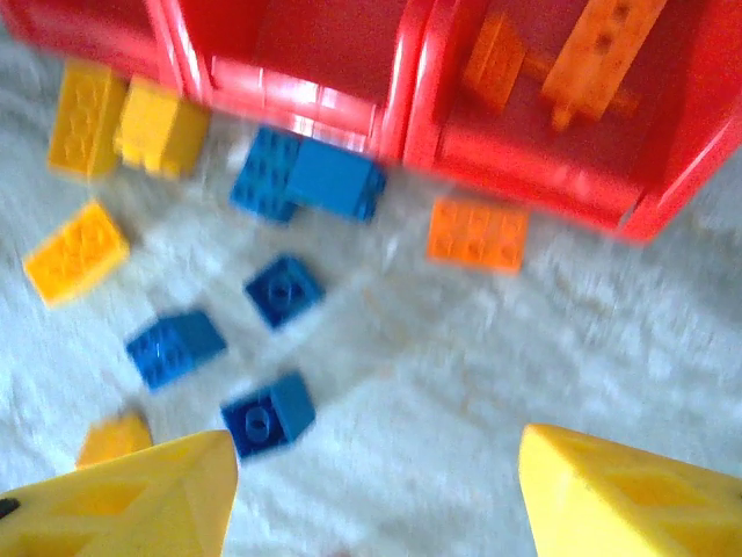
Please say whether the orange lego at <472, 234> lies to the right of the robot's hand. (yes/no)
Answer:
yes
